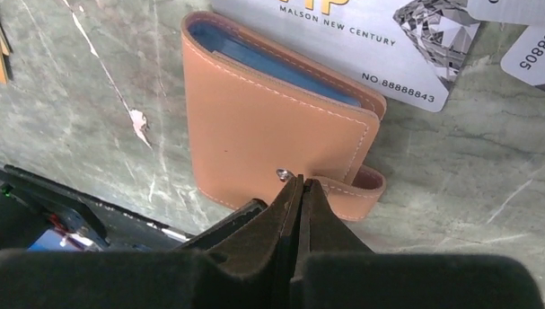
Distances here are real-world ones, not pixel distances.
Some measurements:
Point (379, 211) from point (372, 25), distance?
9.6 centimeters.
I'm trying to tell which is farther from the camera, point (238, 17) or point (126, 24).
Point (126, 24).
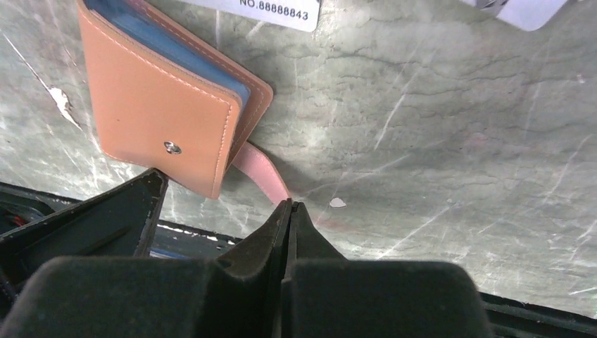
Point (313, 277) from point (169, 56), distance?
10.8 centimeters.
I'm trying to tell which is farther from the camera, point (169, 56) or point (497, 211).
Point (497, 211).
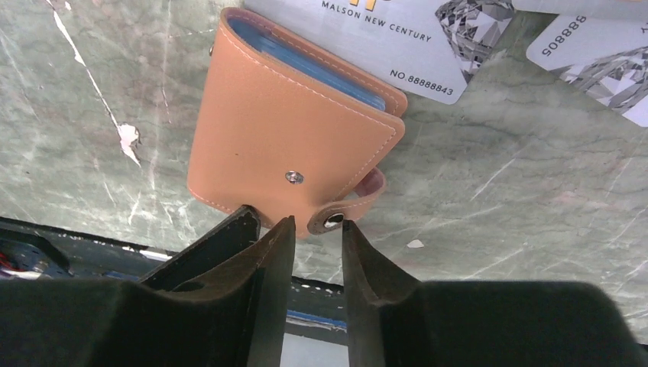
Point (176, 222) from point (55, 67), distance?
11.9 centimeters.
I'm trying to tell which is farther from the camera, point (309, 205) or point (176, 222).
Point (176, 222).
